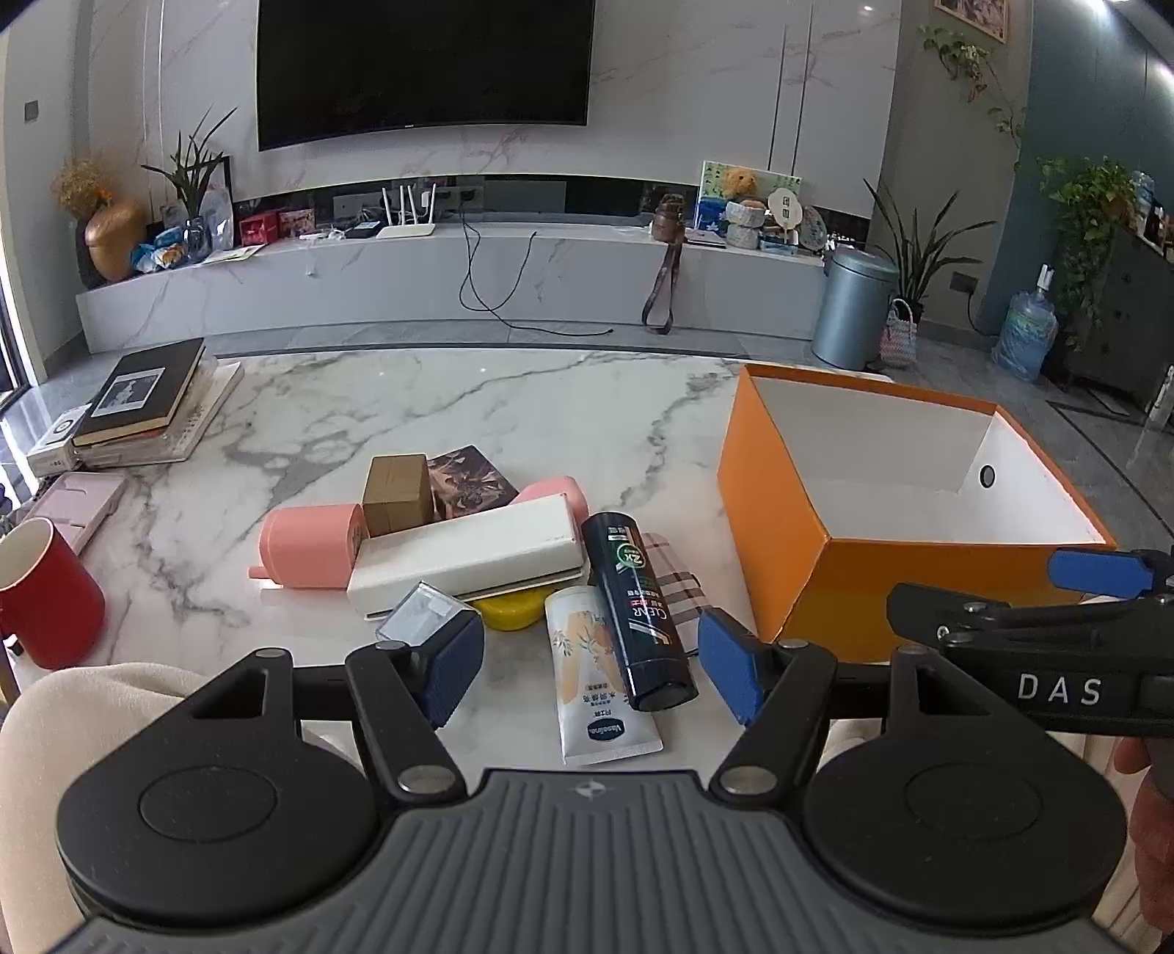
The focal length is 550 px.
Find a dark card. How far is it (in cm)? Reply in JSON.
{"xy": [470, 481], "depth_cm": 44.0}
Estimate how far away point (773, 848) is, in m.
0.048
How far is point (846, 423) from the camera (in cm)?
46.2
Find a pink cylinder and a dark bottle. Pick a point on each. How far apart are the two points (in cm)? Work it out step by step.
Pink cylinder: at (309, 547), depth ≈ 33.8 cm
Dark bottle: at (639, 610), depth ≈ 31.5 cm
Difference in the image plane ≈ 22.2 cm
Depth difference = 33.8 - 31.5 = 2.3 cm
Distance = √(difference in the image plane² + depth difference²) = √(22.2² + 2.3²) = 22.3 cm
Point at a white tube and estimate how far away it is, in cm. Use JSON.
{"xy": [595, 676], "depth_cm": 31.1}
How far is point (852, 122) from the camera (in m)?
1.587
